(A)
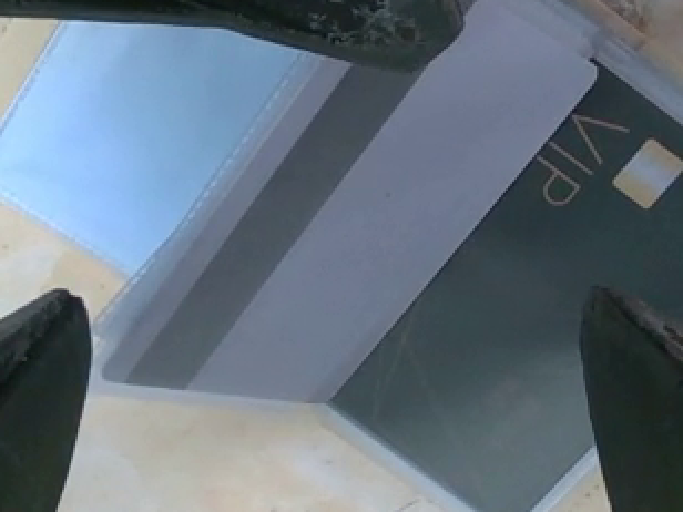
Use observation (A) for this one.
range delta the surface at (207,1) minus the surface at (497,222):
-7.1 centimeters
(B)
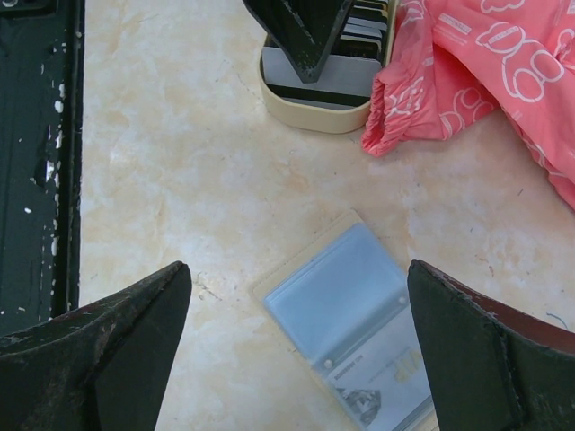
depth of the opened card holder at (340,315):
28.2 centimeters
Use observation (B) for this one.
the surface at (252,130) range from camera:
33.7 centimeters
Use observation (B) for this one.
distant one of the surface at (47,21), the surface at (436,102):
The surface at (47,21)
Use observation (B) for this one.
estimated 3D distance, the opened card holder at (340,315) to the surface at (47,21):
37.8 centimeters
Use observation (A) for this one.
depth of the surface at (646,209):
17.4 centimeters
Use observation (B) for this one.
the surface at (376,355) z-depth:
27.1 centimeters
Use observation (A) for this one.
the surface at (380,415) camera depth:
19.7 centimeters
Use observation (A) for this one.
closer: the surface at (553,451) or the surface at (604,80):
The surface at (604,80)
